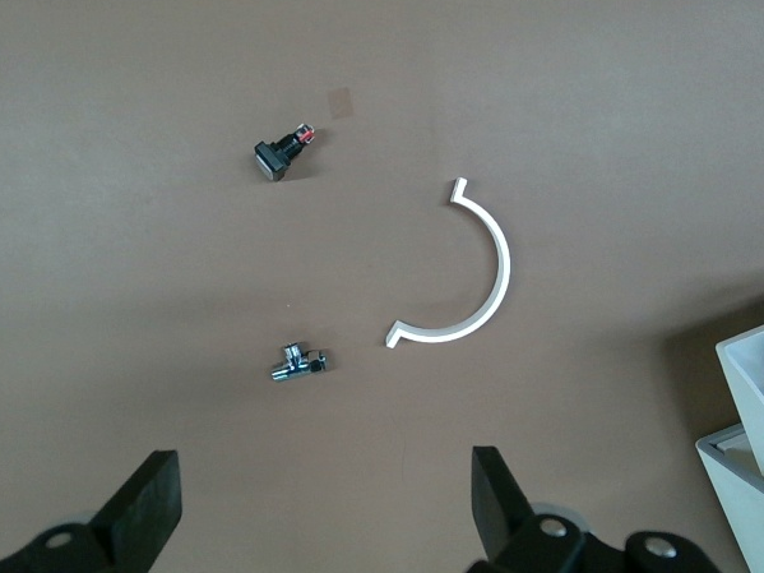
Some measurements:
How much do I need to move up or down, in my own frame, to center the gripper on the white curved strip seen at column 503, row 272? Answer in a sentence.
In the tool frame, the up-or-down offset from the tool line to the white curved strip seen at column 503, row 272 is 30 mm up.

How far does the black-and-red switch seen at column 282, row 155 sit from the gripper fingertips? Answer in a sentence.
Measured at the fingertips, my distance to the black-and-red switch seen at column 282, row 155 is 377 mm.

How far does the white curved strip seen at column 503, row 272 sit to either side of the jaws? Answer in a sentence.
Measured left/right from the fingertips, the white curved strip seen at column 503, row 272 sits 161 mm to the right.

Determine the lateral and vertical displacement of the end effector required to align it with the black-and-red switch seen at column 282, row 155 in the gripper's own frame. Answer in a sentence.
The in-plane displacement from the gripper axis to the black-and-red switch seen at column 282, row 155 amounts to 67 mm to the left and 149 mm up.

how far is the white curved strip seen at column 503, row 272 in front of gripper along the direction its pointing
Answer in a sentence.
Along where the gripper points, the separation between its tips and the white curved strip seen at column 503, row 272 is 363 mm.

